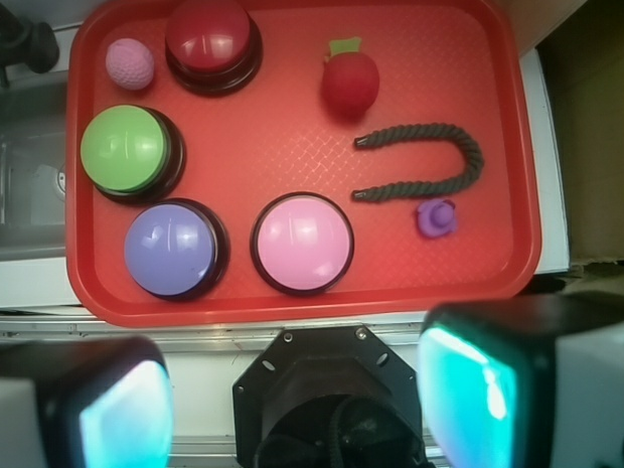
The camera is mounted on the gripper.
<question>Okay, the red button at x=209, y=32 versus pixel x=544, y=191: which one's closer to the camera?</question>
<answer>the red button at x=209, y=32</answer>
